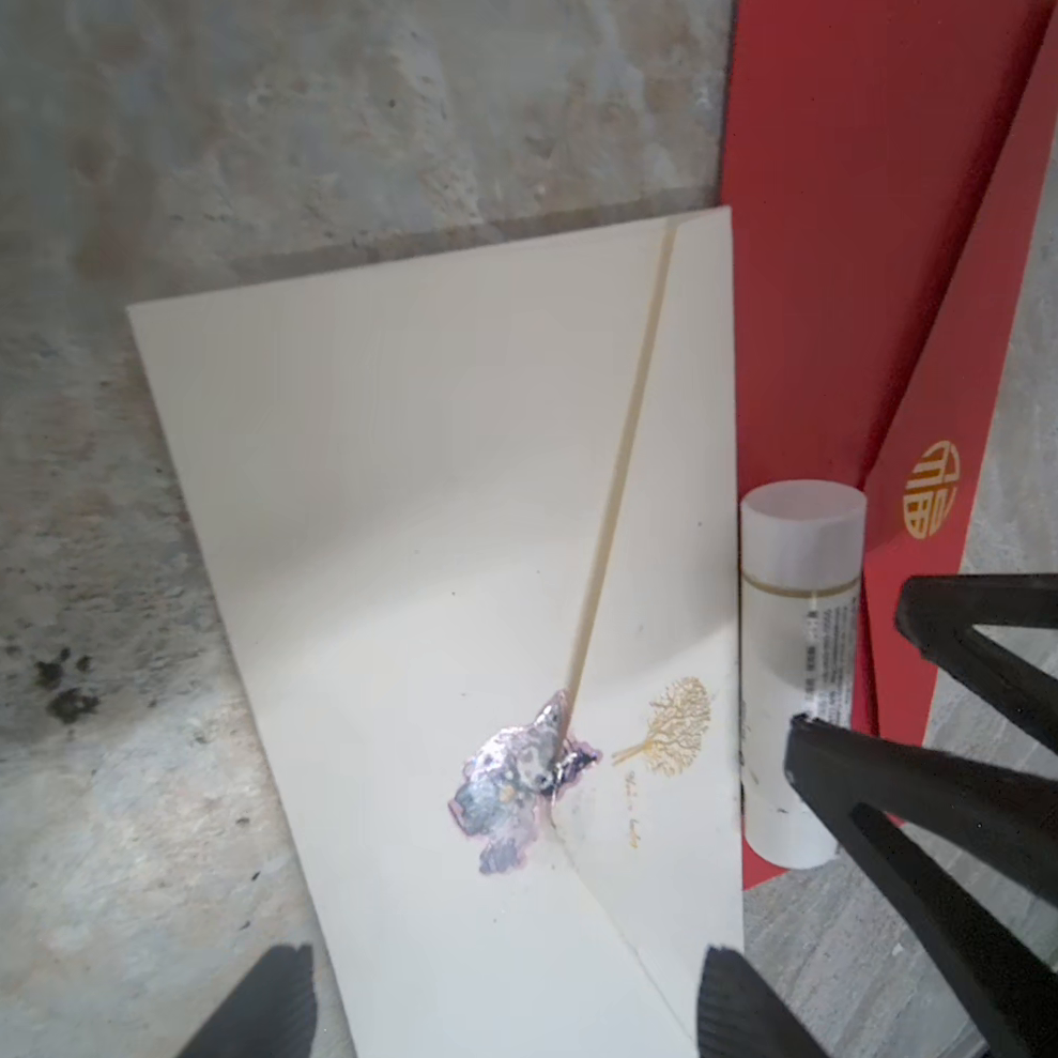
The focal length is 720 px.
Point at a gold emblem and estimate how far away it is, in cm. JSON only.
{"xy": [933, 481], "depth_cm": 19.8}
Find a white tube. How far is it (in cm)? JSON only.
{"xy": [797, 517], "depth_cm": 15.1}
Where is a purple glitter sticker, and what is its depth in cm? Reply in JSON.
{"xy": [534, 757], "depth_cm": 15.6}
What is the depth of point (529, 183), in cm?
12.4
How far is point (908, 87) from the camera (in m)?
0.158
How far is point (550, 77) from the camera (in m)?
0.121
